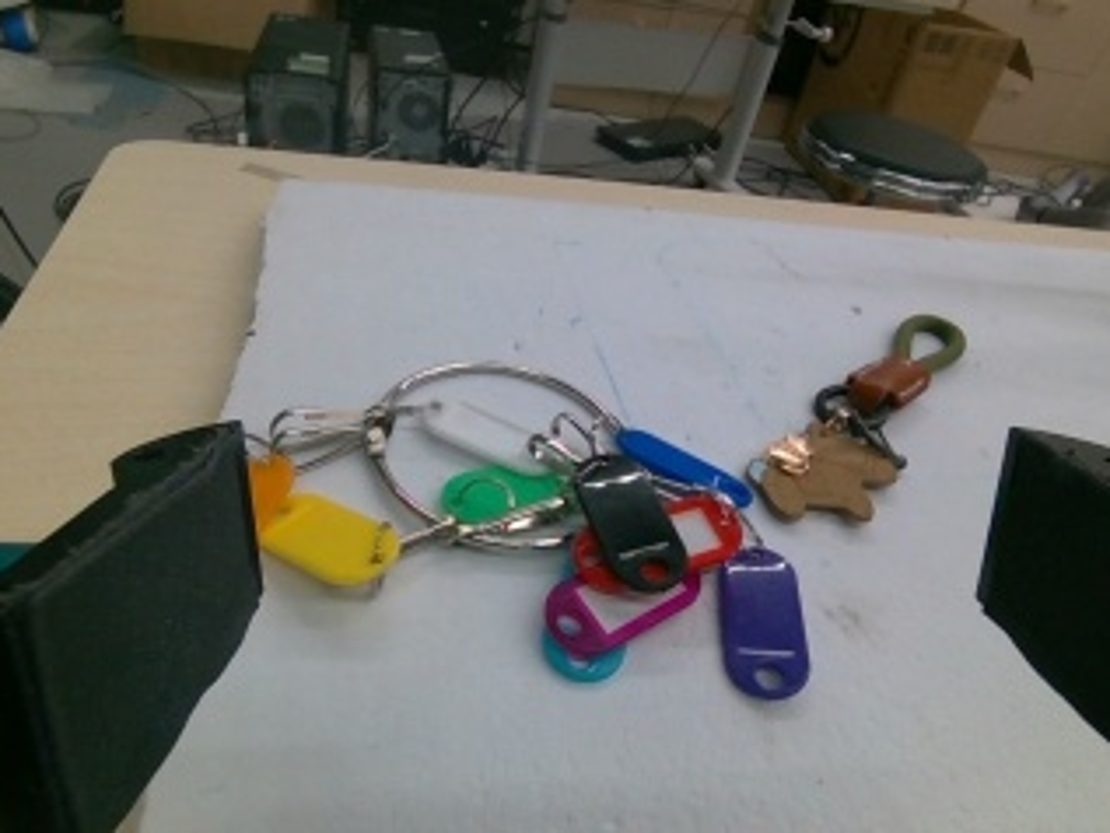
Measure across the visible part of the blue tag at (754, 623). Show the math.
Real size ≈ 2.2 cm
Opposite edges: (724, 626), (804, 620)
Apparent size = √((804 - 724)² + (626 - 620)²) = 80 px
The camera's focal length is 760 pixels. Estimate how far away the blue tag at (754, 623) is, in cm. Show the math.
Depth = focal length × real size / apparent size = 760 × 2.2 / 80 = 20.9 cm
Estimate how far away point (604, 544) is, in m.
0.20
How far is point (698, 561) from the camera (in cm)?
20.1
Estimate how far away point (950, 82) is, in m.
2.06
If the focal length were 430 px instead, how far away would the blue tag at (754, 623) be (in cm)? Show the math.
Depth = focal length × real size / apparent size = 430 × 2.2 / 80 = 11.8 cm
